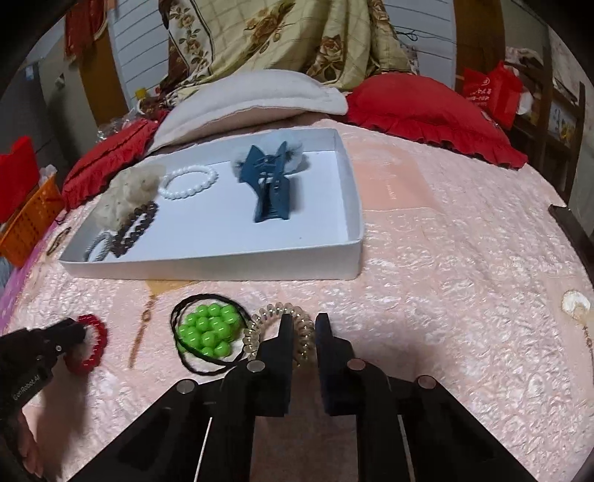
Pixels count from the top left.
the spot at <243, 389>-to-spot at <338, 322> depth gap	0.061 m
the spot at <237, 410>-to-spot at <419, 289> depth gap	0.075 m
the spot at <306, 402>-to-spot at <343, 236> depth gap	0.069 m
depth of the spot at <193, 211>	0.214 m
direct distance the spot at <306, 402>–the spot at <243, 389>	0.050 m
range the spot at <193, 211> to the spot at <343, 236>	0.153 m
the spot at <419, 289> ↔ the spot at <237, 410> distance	0.125 m
